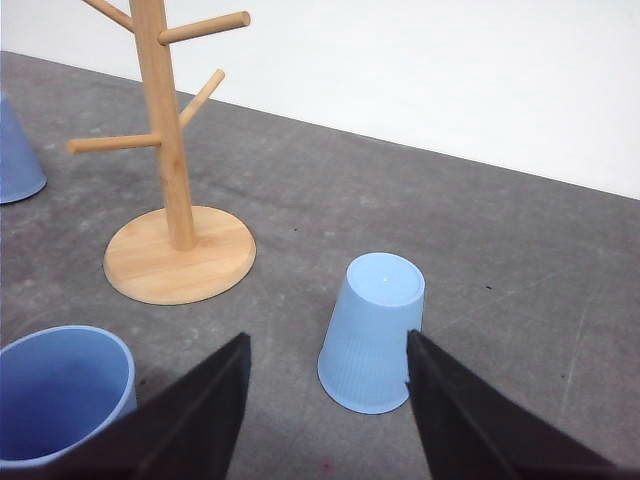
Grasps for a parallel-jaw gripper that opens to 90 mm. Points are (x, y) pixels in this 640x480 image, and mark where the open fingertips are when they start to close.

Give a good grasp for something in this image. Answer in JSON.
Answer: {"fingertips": [[322, 302], [434, 329]]}

